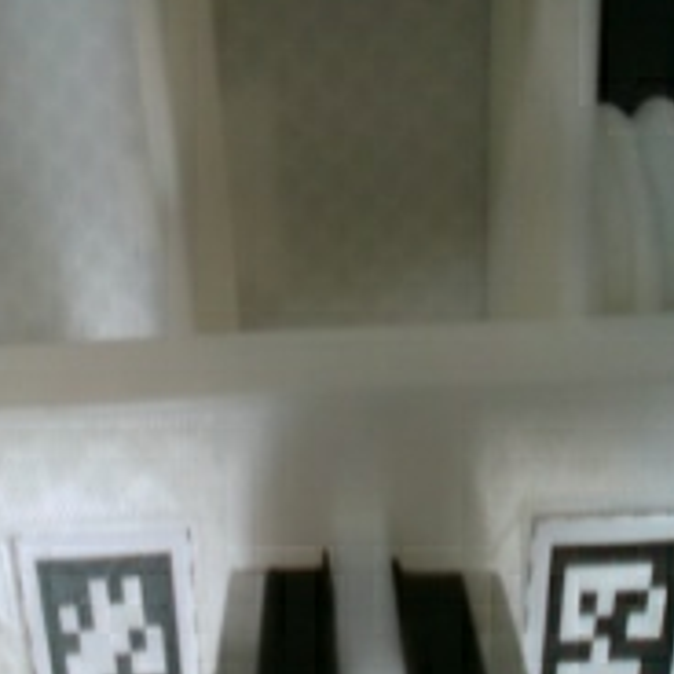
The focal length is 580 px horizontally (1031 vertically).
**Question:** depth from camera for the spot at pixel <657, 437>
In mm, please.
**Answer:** About 76 mm.

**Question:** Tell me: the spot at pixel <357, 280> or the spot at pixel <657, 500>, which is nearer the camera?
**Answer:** The spot at pixel <657, 500>.

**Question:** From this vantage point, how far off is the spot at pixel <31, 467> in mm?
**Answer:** About 74 mm.

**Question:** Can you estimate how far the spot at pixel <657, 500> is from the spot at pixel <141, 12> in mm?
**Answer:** About 104 mm.

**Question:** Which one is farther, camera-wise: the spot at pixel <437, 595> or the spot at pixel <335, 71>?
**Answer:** The spot at pixel <335, 71>.

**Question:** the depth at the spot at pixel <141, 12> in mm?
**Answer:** About 117 mm.

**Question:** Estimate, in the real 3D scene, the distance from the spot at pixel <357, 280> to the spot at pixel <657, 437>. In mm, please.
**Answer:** About 68 mm.

